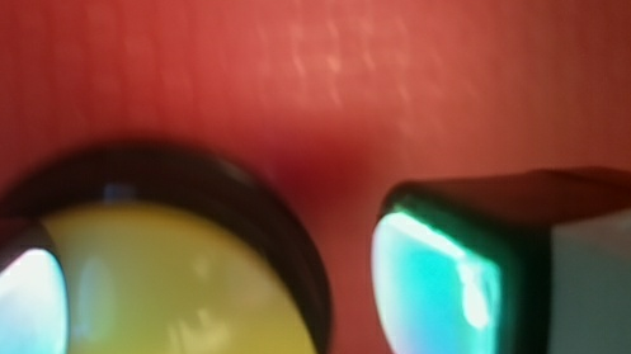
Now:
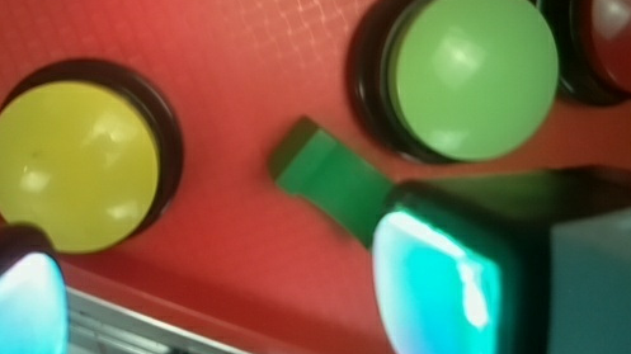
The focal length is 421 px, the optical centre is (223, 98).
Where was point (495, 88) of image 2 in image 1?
out of view
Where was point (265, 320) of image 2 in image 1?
out of view
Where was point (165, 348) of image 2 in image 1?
out of view
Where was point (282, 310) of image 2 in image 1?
out of view
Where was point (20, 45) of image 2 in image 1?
[48, 67]
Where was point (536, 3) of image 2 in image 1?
out of view
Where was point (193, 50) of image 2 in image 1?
[372, 171]
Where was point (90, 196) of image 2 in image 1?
out of view
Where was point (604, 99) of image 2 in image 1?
out of view
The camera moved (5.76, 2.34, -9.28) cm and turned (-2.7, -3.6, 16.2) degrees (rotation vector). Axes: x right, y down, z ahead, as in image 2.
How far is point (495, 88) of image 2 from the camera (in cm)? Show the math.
In image 1: out of view, so can't triangulate
Depth ~ 16.1 cm
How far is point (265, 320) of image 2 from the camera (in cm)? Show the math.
In image 1: out of view, so can't triangulate
Depth ~ 20.2 cm
